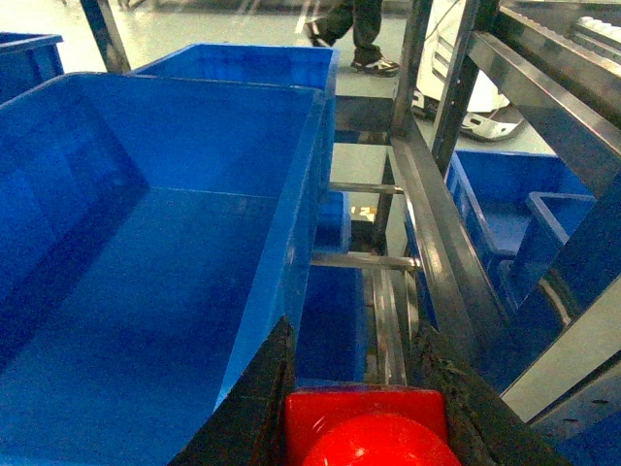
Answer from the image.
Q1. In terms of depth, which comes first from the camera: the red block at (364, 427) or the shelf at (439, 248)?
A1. The red block

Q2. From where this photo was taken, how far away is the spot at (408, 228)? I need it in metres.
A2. ~0.643 m

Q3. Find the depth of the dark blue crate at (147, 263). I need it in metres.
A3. ~0.467 m

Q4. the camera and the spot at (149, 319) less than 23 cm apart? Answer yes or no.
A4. No

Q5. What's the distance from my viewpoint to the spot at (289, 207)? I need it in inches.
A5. ~11.2 in

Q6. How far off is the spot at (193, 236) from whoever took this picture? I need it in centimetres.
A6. ~50.5 cm

